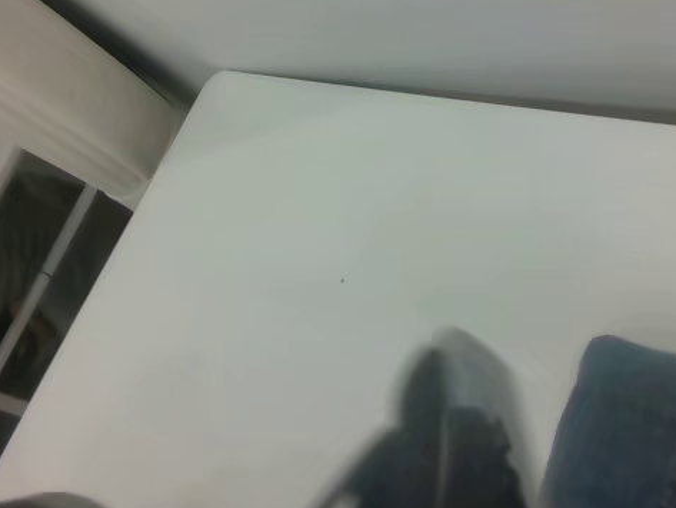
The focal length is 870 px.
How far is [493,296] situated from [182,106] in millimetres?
583

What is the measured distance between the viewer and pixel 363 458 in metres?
0.594

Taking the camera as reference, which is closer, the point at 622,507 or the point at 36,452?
the point at 622,507

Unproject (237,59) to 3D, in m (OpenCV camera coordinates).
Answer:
(-0.099, -0.193, 0.858)

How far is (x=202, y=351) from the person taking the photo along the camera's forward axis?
2.508 feet

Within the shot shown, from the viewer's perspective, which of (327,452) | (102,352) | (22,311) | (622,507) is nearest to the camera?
(622,507)

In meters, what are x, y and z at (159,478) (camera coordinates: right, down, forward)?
(-0.149, 0.188, 0.734)

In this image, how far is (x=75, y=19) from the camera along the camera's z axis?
0.948 m

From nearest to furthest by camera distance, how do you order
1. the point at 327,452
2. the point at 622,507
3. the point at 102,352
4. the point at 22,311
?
the point at 622,507 < the point at 327,452 < the point at 102,352 < the point at 22,311

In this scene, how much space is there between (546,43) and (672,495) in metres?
0.291

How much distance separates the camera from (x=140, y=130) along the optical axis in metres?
0.978

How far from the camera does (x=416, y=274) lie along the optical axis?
0.628 metres

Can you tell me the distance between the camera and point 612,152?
1.825ft

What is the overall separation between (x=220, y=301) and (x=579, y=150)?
1.143 feet

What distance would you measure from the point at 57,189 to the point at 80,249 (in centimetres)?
12.0

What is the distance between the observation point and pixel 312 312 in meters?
0.687

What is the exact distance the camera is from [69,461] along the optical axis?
0.836 meters

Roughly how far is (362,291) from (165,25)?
365 mm

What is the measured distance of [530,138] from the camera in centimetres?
60.6

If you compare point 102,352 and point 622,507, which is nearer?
point 622,507

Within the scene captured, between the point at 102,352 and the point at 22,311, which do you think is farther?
the point at 22,311

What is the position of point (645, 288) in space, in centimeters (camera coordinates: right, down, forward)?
(17.6, 2.0, 50.4)

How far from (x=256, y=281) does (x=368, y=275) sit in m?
0.129
